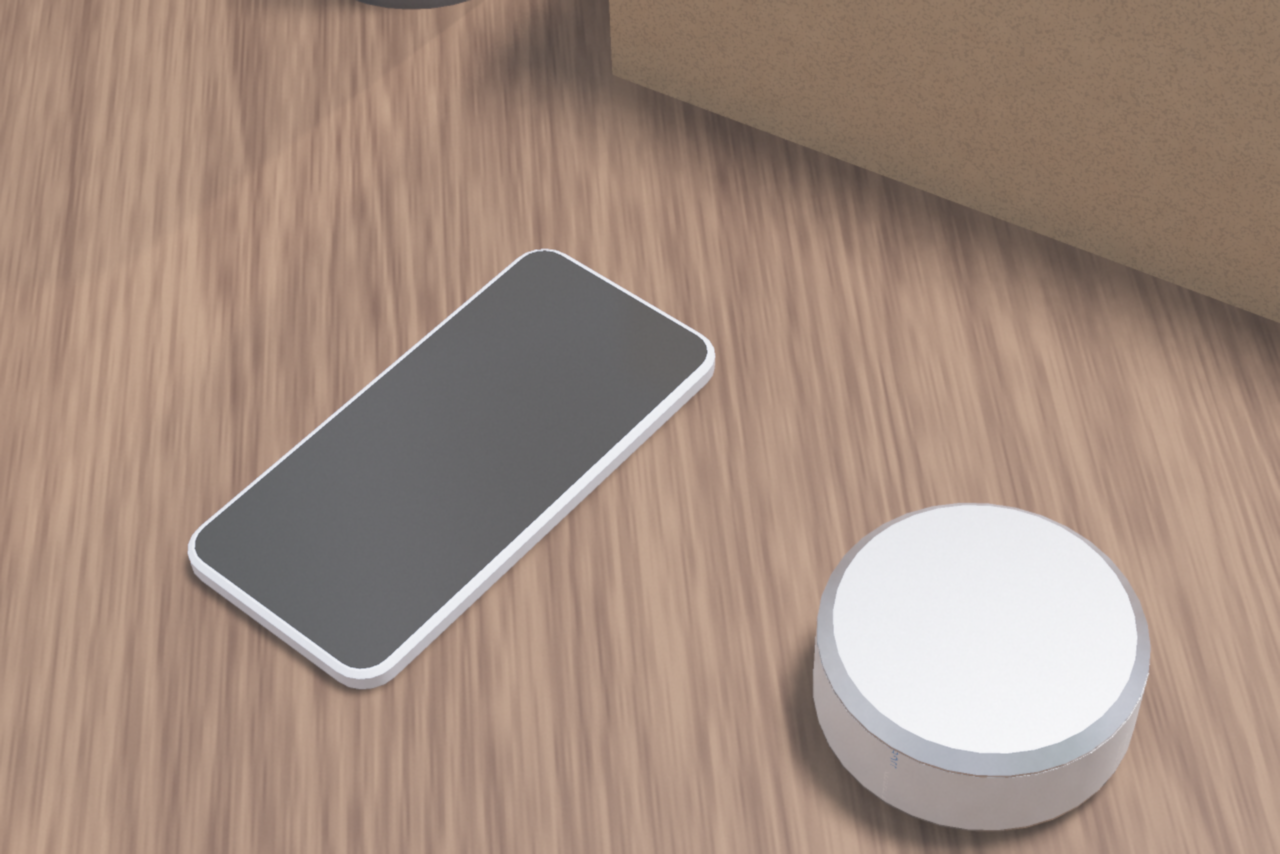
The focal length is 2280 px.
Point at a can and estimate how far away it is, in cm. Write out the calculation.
Position in the image: (979, 666)
Edge pixels: (816, 640), (1142, 694)
Size in pixels = sqrt((1142 - 816)^2 + (694 - 640)^2) = 330 px
Physical size: about 8.2 cm
Depth = focal length * physical size / size in pixels = 2280 * 8.2 / 330 = 56.7 cm
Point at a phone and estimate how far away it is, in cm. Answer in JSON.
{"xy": [450, 466], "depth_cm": 65.3}
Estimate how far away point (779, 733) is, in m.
0.602
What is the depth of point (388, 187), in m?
0.740
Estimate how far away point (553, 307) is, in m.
0.693
